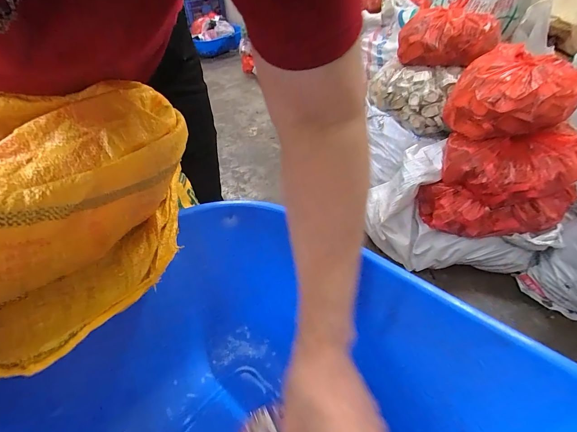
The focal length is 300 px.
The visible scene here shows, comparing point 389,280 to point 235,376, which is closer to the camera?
point 389,280

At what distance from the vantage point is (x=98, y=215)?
231mm

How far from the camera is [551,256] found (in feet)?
2.88

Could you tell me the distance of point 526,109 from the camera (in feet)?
2.51

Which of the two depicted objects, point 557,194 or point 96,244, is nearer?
point 96,244

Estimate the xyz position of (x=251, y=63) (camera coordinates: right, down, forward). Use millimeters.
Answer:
(-296, -1210, 2347)

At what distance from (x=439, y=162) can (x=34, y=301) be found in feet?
3.21

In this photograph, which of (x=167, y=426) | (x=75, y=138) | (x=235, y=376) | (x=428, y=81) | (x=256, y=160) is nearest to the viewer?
(x=75, y=138)

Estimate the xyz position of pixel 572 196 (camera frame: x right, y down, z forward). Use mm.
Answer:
(839, -60, 901)

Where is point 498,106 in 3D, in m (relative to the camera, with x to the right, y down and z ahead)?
(0.531, -0.278, 0.760)

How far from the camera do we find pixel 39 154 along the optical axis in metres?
0.24

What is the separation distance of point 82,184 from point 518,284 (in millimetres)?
1198

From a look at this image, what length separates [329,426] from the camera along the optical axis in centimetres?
21.7

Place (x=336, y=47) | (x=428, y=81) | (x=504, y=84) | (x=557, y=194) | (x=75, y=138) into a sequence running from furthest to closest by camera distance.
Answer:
1. (x=428, y=81)
2. (x=557, y=194)
3. (x=504, y=84)
4. (x=75, y=138)
5. (x=336, y=47)

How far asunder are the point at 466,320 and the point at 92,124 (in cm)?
34.1

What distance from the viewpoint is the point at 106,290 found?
27.3 cm

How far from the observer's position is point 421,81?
98.6 centimetres

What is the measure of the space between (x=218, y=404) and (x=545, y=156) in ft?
3.25

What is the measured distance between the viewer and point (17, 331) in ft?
0.78

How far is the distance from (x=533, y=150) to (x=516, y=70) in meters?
0.22

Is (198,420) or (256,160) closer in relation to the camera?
(198,420)

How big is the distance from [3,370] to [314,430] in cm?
20.6

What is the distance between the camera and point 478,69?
827 mm
